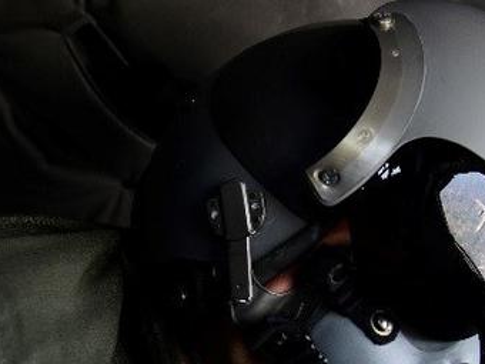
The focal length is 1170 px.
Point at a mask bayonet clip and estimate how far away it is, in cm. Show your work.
Pixel: (237, 233)
Endpoints: (234, 180), (243, 303)
Span in the image = sqrt((243 - 234)^2 + (303 - 180)^2) = 123 px
Physical span ≈ 7.1 cm
Distance from the camera = focal length * physical span / span in the image = 1170 * 7.1 / 123 = 67.5 cm
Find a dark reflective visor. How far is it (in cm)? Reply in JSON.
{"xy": [447, 240], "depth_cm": 66.2}
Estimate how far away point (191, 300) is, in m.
0.70
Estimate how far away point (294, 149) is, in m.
0.68
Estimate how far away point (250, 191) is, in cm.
68.0
